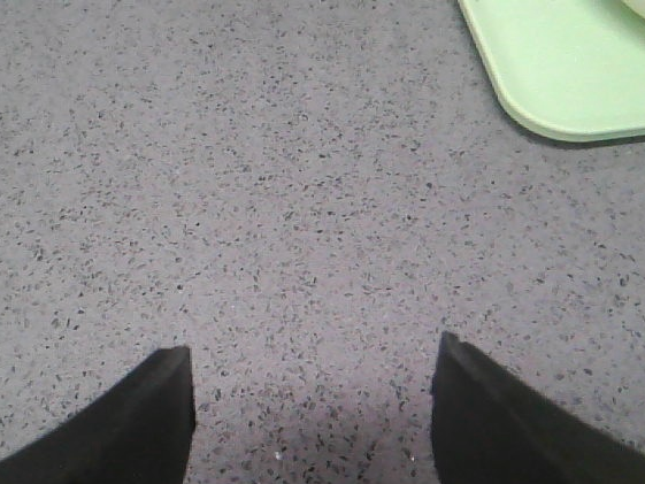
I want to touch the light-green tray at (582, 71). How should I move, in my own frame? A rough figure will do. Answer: Right by 146 millimetres, up by 56 millimetres, forward by 215 millimetres
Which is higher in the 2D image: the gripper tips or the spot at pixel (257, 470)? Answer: The gripper tips
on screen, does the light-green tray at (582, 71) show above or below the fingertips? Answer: Above
